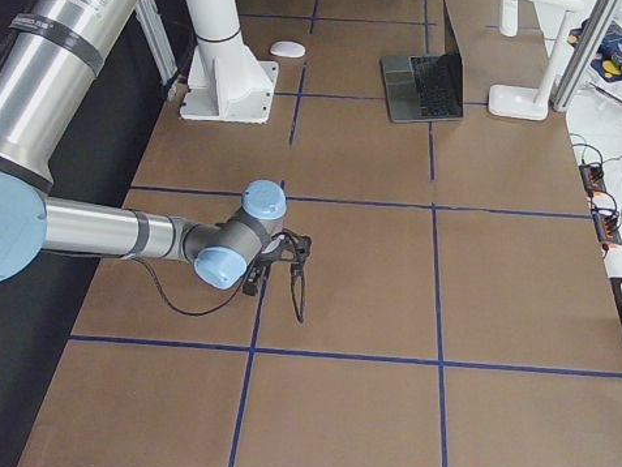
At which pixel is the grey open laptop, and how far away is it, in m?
(430, 86), 1.495 m
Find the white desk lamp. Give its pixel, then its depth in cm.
(509, 102), 143.4 cm
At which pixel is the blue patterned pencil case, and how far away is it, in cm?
(621, 56), 170.9 cm
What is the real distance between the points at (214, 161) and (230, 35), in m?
0.33
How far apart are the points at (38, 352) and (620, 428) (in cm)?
124.6
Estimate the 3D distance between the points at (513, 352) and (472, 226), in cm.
32.3
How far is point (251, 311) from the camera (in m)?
1.07
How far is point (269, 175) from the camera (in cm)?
129.7
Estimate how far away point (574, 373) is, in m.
0.99
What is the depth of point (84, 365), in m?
1.00
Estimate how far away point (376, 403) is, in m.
0.96
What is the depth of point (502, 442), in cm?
92.0
